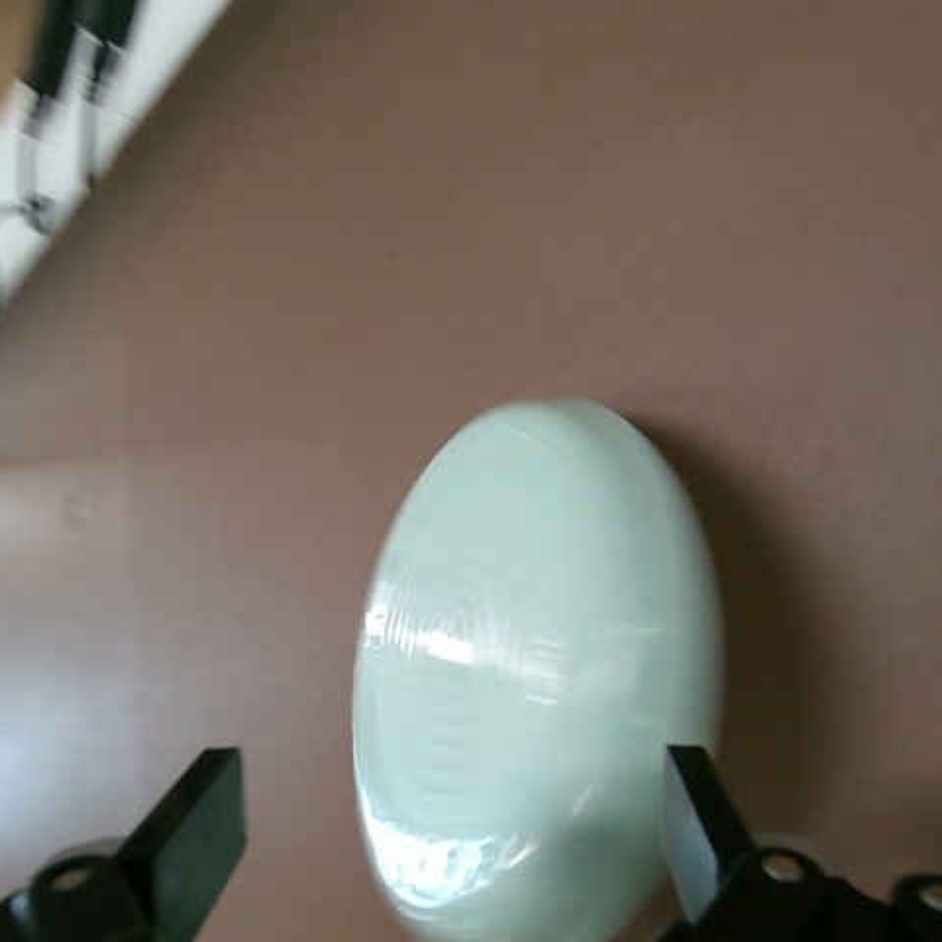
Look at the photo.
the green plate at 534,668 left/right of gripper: right
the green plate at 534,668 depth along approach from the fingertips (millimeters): 77
